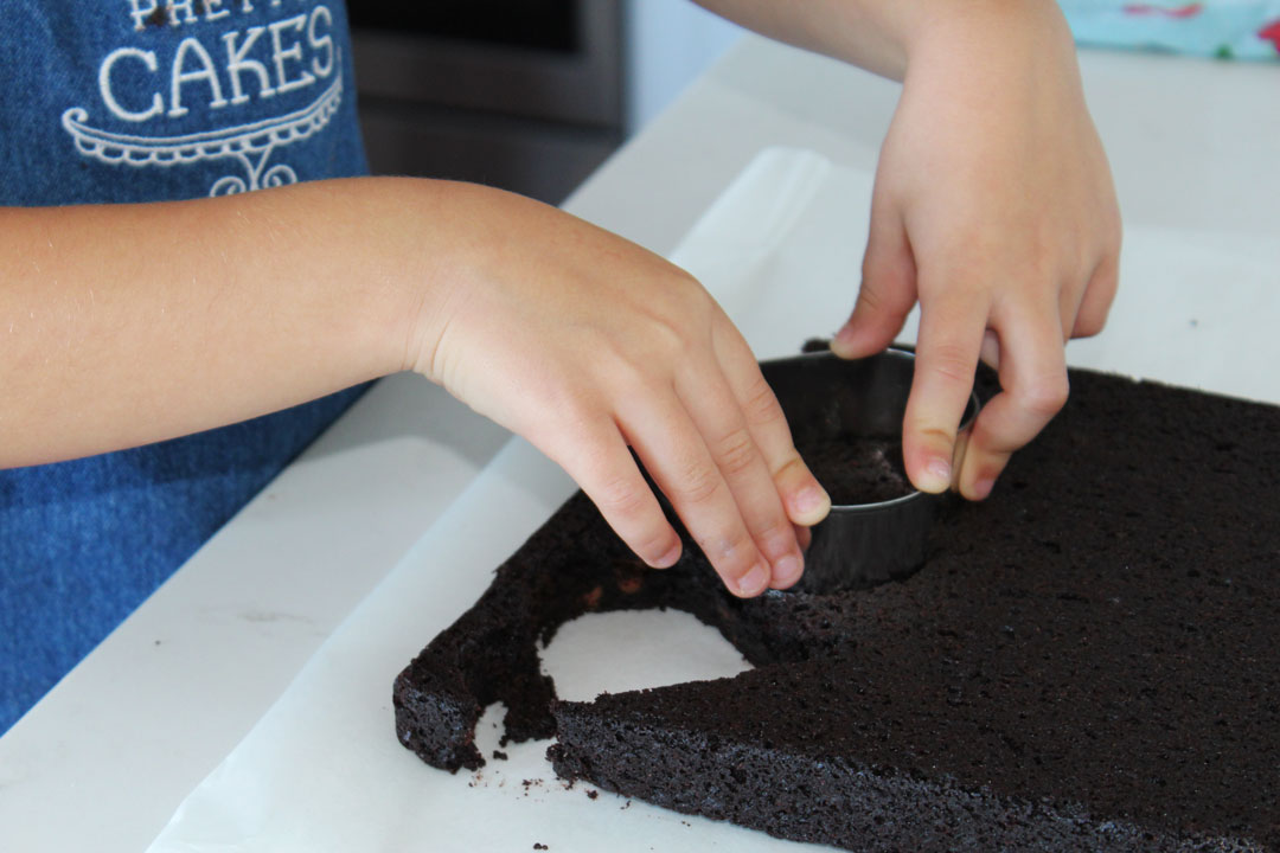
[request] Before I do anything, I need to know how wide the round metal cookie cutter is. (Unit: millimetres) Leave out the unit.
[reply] 60
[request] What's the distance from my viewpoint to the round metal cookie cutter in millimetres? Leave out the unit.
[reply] 483
